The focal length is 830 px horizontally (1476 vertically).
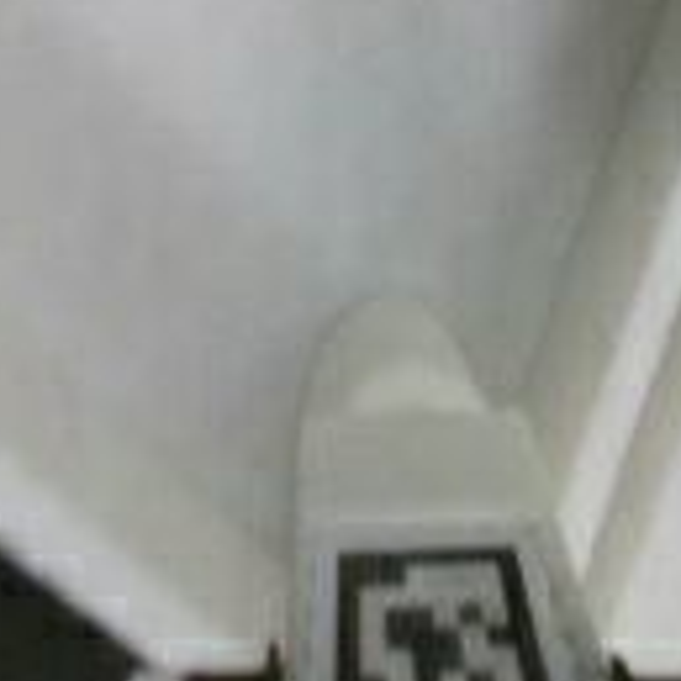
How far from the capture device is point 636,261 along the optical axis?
0.410ft

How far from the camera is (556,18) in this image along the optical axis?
145 mm

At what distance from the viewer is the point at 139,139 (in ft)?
0.46

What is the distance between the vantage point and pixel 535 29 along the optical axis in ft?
0.47

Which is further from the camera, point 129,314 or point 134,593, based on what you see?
point 129,314

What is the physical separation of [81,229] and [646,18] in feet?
0.33

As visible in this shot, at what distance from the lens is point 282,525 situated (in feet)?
0.50

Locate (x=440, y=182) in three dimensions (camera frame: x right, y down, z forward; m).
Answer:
(0.018, -0.016, 0.147)

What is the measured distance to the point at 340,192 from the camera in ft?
0.48

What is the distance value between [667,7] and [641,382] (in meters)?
0.04

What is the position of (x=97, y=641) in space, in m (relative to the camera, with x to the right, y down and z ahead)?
(-0.043, 0.030, 0.152)

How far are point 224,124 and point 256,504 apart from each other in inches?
1.52

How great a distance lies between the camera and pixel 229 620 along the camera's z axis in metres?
0.13

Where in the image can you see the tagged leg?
(435, 583)

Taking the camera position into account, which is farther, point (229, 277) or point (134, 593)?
point (229, 277)

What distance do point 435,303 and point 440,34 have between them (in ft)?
0.09

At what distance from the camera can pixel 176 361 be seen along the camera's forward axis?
146mm
